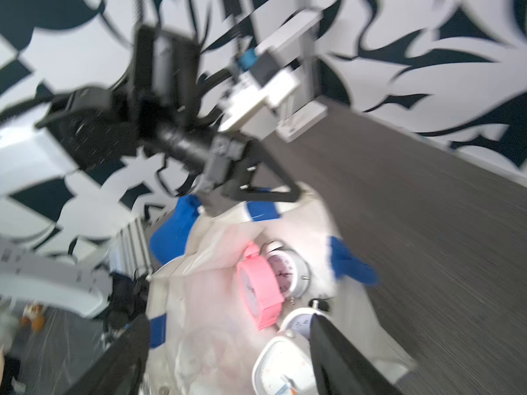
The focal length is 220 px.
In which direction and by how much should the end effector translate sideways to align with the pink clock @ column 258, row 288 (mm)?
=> Right 33mm.
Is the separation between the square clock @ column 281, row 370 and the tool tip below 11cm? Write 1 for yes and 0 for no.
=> 0
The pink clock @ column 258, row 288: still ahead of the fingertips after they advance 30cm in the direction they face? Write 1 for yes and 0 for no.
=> 0
